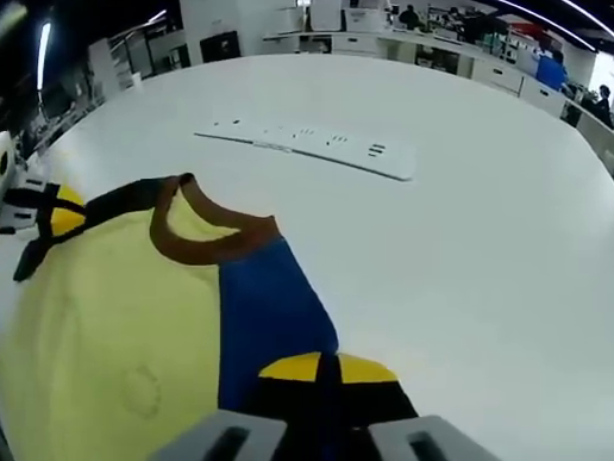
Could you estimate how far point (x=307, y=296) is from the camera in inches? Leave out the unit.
5.5
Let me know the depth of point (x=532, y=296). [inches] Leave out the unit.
4.8
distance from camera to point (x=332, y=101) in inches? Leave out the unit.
14.0
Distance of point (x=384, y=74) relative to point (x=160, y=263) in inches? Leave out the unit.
23.0
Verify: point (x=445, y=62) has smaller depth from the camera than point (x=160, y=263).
no
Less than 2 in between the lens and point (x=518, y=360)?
no
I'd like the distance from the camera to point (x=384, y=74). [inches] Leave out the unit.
19.2
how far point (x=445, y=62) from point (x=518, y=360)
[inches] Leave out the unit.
178.4
